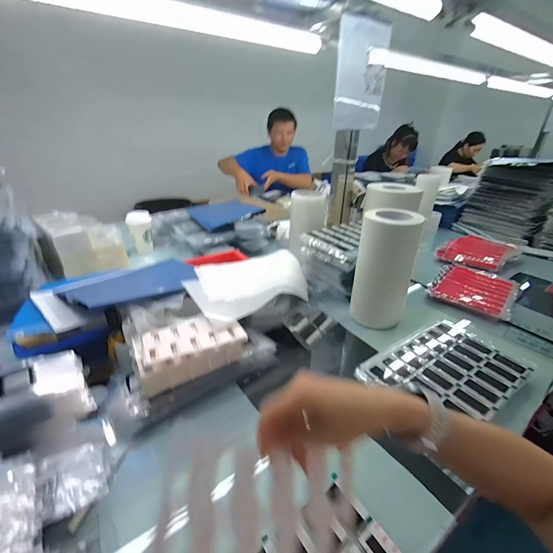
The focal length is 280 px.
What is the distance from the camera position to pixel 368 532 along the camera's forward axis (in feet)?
1.17

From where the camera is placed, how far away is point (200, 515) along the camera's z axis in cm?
22.8

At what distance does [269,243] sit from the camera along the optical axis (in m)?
1.18

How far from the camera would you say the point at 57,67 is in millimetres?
2006

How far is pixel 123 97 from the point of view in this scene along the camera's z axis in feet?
7.51

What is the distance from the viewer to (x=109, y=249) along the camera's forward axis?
91.5cm

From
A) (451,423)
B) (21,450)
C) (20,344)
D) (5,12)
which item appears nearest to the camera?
(451,423)

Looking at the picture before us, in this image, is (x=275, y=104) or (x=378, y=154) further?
(x=378, y=154)

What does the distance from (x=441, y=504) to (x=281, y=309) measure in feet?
1.38

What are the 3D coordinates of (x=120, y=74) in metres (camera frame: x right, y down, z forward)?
(-1.210, -1.567, 2.186)

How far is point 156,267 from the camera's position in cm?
80.4

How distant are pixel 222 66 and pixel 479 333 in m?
2.41

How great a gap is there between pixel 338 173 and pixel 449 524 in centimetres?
99.7

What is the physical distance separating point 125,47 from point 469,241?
2626 mm

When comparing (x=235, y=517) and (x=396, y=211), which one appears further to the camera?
(x=396, y=211)

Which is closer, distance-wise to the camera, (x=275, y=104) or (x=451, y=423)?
(x=451, y=423)

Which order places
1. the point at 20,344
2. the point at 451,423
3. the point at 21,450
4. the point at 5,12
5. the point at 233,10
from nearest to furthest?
the point at 451,423 < the point at 21,450 < the point at 20,344 < the point at 233,10 < the point at 5,12

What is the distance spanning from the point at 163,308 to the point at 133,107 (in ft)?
8.11

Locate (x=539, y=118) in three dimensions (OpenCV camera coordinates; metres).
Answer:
(1.880, -1.133, 2.016)

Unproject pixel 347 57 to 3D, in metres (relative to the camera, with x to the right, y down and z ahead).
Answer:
(0.222, -0.681, 0.877)

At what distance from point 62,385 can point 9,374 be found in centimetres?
6.9

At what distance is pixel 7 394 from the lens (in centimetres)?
37.6

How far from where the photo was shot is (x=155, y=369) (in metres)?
0.48
